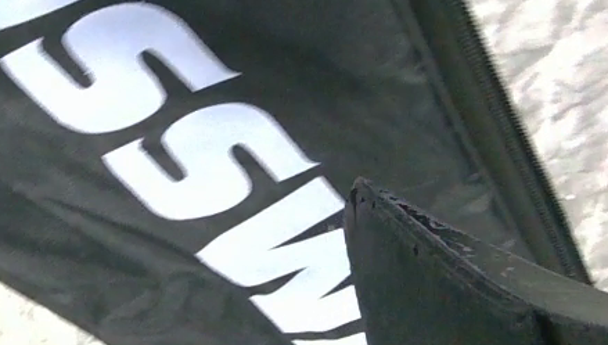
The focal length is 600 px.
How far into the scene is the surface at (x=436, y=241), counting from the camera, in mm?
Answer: 106 millimeters
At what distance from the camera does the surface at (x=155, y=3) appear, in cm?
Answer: 15.8 centimeters
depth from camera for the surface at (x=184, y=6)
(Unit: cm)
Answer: 16.1 centimeters
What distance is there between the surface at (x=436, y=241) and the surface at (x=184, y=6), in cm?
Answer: 9.7 centimeters
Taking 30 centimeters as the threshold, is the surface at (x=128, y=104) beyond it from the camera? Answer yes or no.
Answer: No
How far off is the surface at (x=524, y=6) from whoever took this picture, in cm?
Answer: 19.5 centimeters
